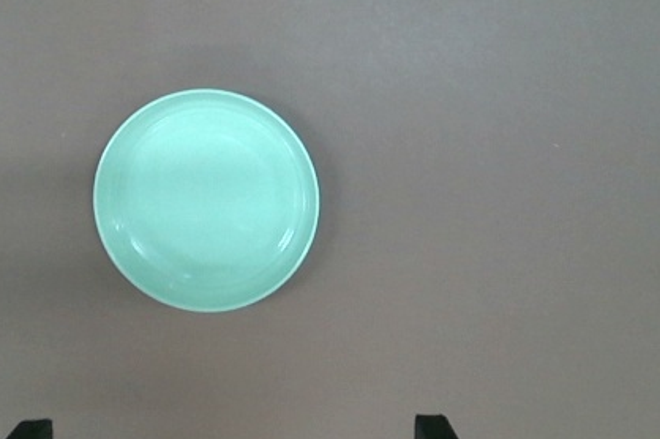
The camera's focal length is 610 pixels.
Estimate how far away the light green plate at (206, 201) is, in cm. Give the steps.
Actual span: about 19.7 cm
Edges: (93, 199), (318, 199)
Span in the image = 318 - 93 = 225 px
Distance from the camera = focal length * actual span / span in the image = 610 * 19.7 / 225 = 53.4 cm
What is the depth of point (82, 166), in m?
0.56
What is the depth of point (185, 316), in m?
0.58
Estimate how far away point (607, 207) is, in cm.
55.1
